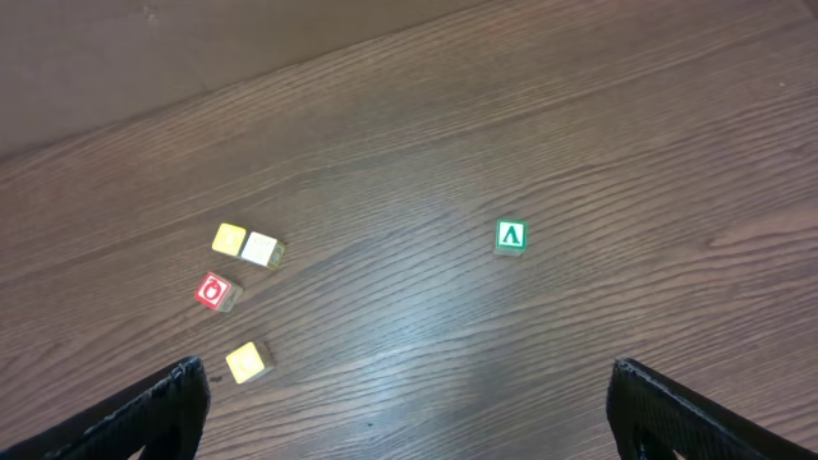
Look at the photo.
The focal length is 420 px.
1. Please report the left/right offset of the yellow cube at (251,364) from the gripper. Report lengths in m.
0.150 to the left
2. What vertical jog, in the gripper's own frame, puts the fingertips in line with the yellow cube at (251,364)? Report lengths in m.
0.214 down
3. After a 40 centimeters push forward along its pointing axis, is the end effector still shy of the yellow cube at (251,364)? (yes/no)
no
